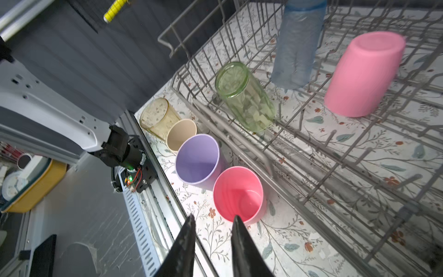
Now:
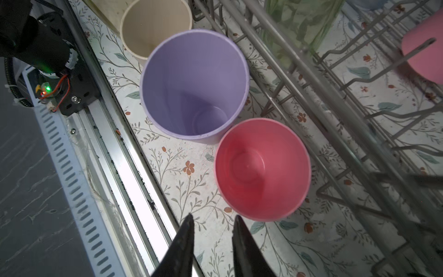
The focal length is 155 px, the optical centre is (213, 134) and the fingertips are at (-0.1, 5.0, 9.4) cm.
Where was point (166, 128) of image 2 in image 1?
[186, 182]
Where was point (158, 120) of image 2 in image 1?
[184, 179]
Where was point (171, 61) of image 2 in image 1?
[188, 150]
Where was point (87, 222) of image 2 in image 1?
[150, 265]
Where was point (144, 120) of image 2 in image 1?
[182, 185]
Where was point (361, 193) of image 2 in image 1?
[345, 208]
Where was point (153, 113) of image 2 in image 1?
[180, 176]
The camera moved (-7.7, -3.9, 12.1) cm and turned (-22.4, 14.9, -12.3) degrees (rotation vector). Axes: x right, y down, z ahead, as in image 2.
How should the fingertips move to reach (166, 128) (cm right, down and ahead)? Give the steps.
Same point in image 1: (186, 182)
Lens distortion: small, but non-square pixels can throw off triangulation
Depth by eye ≈ 11.9 cm
Right of the camera = (x − centre x) × depth ÷ focal length = (166 − 213) × 11.9 ÷ 155 = -3.6 cm
Down from the camera = (y − centre y) × depth ÷ focal length = (128 − 134) × 11.9 ÷ 155 = -0.5 cm
Offset = (right, down, depth) − fingertips = (-3.6, -0.5, 11.9) − (-0.1, 5.0, 9.4) = (-3.5, -5.5, 2.5) cm
Between the fingers? no
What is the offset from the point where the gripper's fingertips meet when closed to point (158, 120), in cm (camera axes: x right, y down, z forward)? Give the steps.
Same point in image 1: (184, 179)
Lens distortion: small
With the camera's turn undone = (184, 179) rotated by (22.4, -14.9, 12.3) degrees = (137, 106)
Shift in x = 137 − 158 = -21 px
Pixels from centre = 137 − 213 = -76 px
Depth = (focal length × move right − pixels from centre × move ahead) ÷ shift = (155 × (-7.7) − (-76) × 12.1) ÷ (-21) = (-1193.5 − (-919.6)) ÷ (-21) = -273.9 ÷ (-21) = 13.0 cm
Right of the camera = (x − centre x) × depth ÷ focal length = (158 − 213) × 13.0 ÷ 155 = -4.6 cm
Down from the camera = (y − centre y) × depth ÷ focal length = (120 − 134) × 13.0 ÷ 155 = -1.2 cm
Offset = (right, down, depth) − fingertips = (-4.6, -1.2, 13.0) − (-0.1, 5.0, 9.4) = (-4.5, -6.2, 3.6) cm
Between the fingers? no
